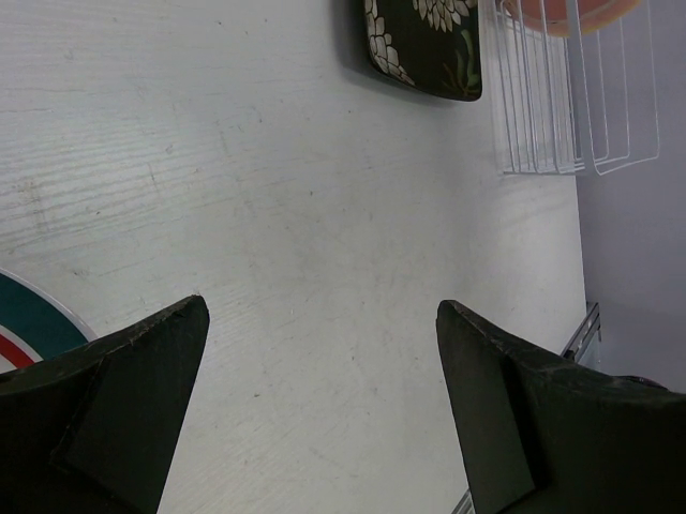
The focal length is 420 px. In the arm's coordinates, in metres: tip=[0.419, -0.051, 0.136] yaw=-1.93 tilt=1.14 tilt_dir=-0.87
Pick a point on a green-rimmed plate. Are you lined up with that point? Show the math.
Green-rimmed plate: pixel (39, 329)
Where the gripper would land if lowered vertically: (167, 295)
Error right in the picture ≈ -0.063 m
Error up in the picture ≈ -0.012 m
Picture right, in the arm's axes = (cos(yaw), sin(yaw)) = (cos(-1.93), sin(-1.93)) = (-0.352, -0.936)
Picture up, in the arm's axes = (-sin(yaw), cos(yaw)) = (0.936, -0.352)
Move = error right * picture right + error up * picture up = -0.063 * (-0.352, -0.936) + (-0.012) * (0.936, -0.352) = (0.011, 0.063) m
Target = tip + move = (0.419, -0.051) + (0.011, 0.063) = (0.430, 0.012) m
Length of the move = sqrt(0.011^2 + 0.063^2) = 0.064 m
Lined up (within 0.02 m)? 0.064 >= 0.02, so no
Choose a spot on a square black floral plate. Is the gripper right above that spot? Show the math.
Square black floral plate: pixel (422, 40)
Where the gripper would land if lowered vertically: (167, 295)
Error right in the picture ≈ 0.234 m
Error up in the picture ≈ 0.234 m
Picture right, in the arm's axes = (cos(yaw), sin(yaw)) = (cos(-1.93), sin(-1.93)) = (-0.352, -0.936)
Picture up, in the arm's axes = (-sin(yaw), cos(yaw)) = (0.936, -0.352)
Move = error right * picture right + error up * picture up = 0.234 * (-0.352, -0.936) + 0.234 * (0.936, -0.352) = (0.137, -0.301) m
Target = tip + move = (0.419, -0.051) + (0.137, -0.301) = (0.556, -0.352) m
Length of the move = sqrt(0.137^2 + (-0.301)^2) = 0.331 m
Lined up (within 0.02 m)? 0.331 >= 0.02, so no
